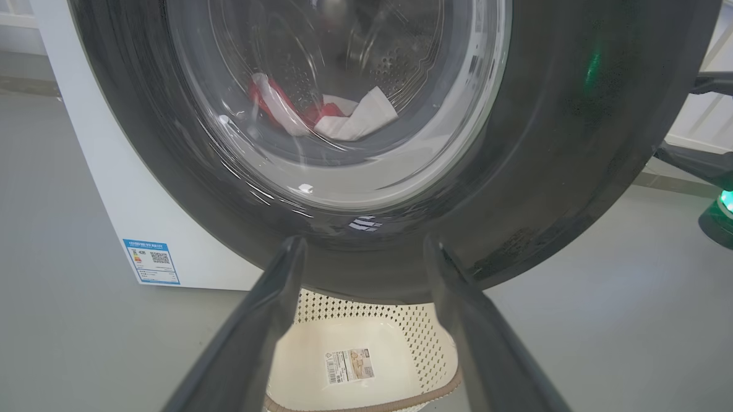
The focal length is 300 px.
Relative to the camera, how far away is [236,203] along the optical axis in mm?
367

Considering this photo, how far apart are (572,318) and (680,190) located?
4.526 feet

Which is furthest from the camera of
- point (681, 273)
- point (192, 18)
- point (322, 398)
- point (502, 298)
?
point (681, 273)

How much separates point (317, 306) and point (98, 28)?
476 mm

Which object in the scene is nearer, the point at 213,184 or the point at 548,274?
the point at 213,184

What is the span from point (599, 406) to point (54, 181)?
1.325m

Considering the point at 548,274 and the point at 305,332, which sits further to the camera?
the point at 548,274

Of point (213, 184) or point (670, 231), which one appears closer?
point (213, 184)

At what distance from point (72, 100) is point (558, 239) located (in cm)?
52.2

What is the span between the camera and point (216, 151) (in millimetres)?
358

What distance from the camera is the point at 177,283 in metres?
0.541

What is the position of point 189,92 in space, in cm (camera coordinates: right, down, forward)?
(-19.7, -12.7, 33.4)

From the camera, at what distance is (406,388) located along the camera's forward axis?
492 mm

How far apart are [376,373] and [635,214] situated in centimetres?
129.2

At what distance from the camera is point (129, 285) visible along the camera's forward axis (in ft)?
1.807

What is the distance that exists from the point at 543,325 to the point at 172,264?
2.522 feet

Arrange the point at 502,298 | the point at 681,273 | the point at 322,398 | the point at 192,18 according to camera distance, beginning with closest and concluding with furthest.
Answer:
the point at 192,18 → the point at 322,398 → the point at 502,298 → the point at 681,273

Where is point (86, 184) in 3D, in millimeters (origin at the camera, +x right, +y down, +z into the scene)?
(-711, -56, 736)

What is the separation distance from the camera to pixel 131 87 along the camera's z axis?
30.8 cm

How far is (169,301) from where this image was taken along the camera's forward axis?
21.38 inches

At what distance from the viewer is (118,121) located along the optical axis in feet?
1.080

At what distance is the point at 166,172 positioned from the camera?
0.356 m

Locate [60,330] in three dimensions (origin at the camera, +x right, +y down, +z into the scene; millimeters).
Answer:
(-508, 207, 463)
